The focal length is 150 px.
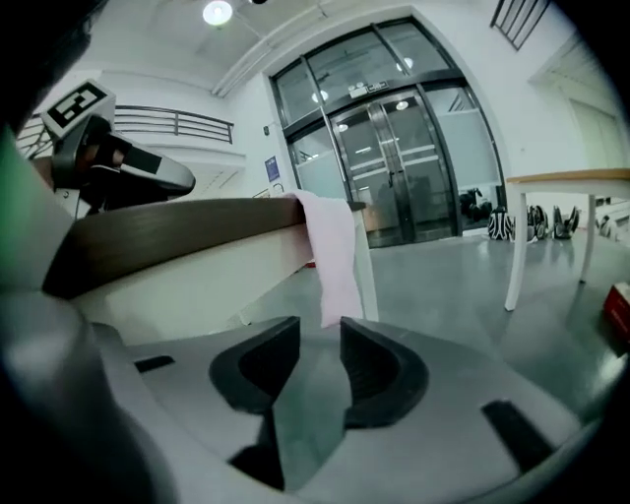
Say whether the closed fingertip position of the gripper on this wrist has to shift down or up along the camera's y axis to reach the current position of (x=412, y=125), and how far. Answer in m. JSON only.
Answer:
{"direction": "up", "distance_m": 1.884}

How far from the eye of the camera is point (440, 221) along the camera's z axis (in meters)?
1.877

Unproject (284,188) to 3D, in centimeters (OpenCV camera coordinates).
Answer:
(-60.3, -108.4, 262.4)

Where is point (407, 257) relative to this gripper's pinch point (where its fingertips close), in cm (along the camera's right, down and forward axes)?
(119.5, 9.1, 168.2)

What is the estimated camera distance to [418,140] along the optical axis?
5.492 feet

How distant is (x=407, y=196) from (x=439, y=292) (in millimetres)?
1600

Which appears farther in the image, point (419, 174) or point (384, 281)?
point (419, 174)

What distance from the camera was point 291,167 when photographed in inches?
105.91

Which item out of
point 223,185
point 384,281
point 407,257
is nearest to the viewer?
point 384,281

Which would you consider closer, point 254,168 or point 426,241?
point 426,241

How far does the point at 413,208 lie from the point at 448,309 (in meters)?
1.709

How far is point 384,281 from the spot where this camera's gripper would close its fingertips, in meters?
1.557

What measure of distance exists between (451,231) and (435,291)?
4.937 feet

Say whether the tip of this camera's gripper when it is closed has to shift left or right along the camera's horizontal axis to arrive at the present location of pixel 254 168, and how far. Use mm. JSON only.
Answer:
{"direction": "left", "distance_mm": 1334}

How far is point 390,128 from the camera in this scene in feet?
5.891

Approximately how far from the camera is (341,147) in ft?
7.336

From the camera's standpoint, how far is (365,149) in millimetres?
2075

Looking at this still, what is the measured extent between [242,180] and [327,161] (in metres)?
2.007

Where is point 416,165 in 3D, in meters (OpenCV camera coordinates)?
(1.489, -1.210, 1.814)

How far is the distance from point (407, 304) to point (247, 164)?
3698 mm

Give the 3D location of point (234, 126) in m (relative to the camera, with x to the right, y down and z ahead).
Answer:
(-2.003, -2.917, 2.731)

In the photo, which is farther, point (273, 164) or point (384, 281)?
point (273, 164)

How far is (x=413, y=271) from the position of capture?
1423 mm

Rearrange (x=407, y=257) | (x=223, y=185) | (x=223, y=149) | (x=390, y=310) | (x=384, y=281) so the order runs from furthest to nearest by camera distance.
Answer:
(x=223, y=185) → (x=223, y=149) → (x=407, y=257) → (x=384, y=281) → (x=390, y=310)

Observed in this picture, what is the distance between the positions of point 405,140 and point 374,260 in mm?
1899

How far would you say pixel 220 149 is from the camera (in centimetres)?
229.9

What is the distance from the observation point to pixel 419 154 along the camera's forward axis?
68.38 inches
